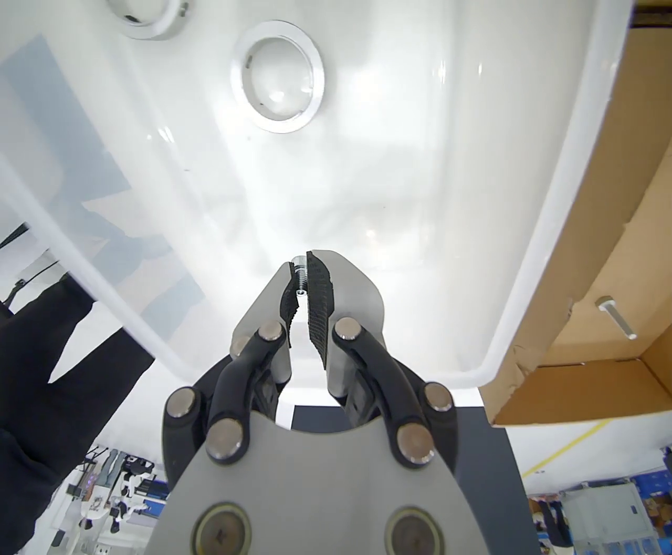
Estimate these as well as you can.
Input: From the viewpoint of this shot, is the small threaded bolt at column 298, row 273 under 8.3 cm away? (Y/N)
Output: N
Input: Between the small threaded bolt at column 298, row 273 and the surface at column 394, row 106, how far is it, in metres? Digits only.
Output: 0.109
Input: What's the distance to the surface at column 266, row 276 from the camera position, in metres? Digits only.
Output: 0.236
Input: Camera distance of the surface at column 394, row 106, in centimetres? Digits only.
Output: 14.0
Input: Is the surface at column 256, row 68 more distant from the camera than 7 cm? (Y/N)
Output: Y
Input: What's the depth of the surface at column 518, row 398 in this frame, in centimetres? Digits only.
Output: 26.0
